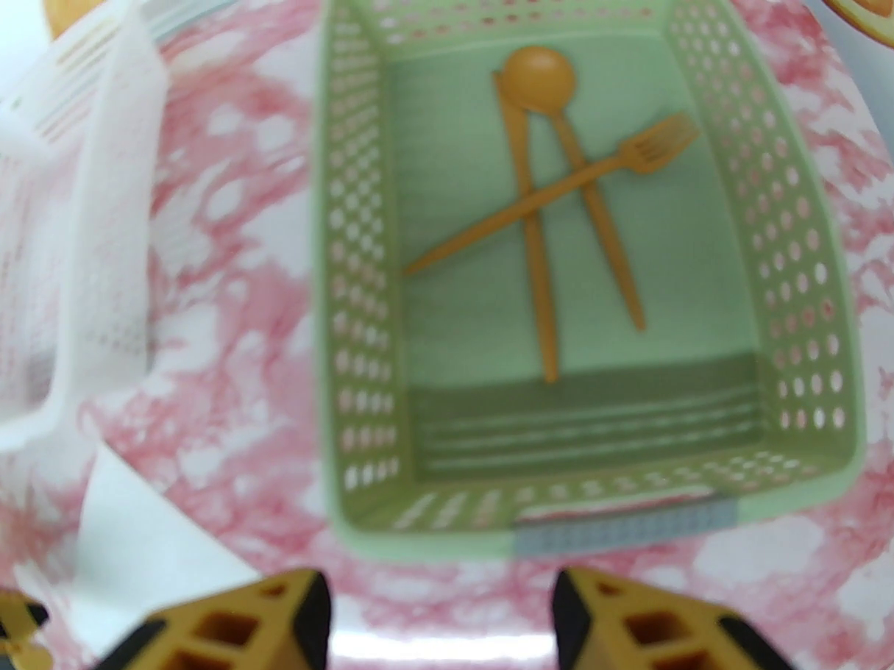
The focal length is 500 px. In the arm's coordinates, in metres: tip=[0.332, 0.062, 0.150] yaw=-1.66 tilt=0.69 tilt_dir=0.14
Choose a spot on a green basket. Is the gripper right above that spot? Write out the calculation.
Green basket: at (721, 417)
Spot straight below the gripper: (487, 541)
Gap right in the picture ≈ 0.113 m
Gap up in the picture ≈ 0.040 m
Picture right, in the arm's axes = (cos(yaw), sin(yaw)) = (cos(-1.66), sin(-1.66)) = (-0.089, -0.996)
Picture up, in the arm's axes = (-sin(yaw), cos(yaw)) = (0.996, -0.089)
Move = gap right × picture right + gap up × picture up = 0.113 × (-0.089, -0.996) + 0.040 × (0.996, -0.089) = (0.030, -0.116) m
Target = tip + move = (0.332, 0.062) + (0.030, -0.116) = (0.362, -0.054) m
Distance to move = √(0.030² + (-0.116)²) = 0.120 m
Lined up (within 0.02 m)? 0.120 ≥ 0.02, so no
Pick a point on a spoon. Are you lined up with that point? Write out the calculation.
Spoon: at (538, 76)
Spot straight below the gripper: (487, 541)
Gap right in the picture ≈ 0.033 m
Gap up in the picture ≈ 0.230 m
Picture right, in the arm's axes = (cos(yaw), sin(yaw)) = (cos(-1.66), sin(-1.66)) = (-0.089, -0.996)
Picture up, in the arm's axes = (-sin(yaw), cos(yaw)) = (0.996, -0.089)
Move = gap right × picture right + gap up × picture up = 0.033 × (-0.089, -0.996) + 0.230 × (0.996, -0.089) = (0.226, -0.053) m
Target = tip + move = (0.332, 0.062) + (0.226, -0.053) = (0.558, 0.009) m
Distance to move = √(0.226² + (-0.053)²) = 0.232 m
Lined up (within 0.02 m)? 0.232 ≥ 0.02, so no
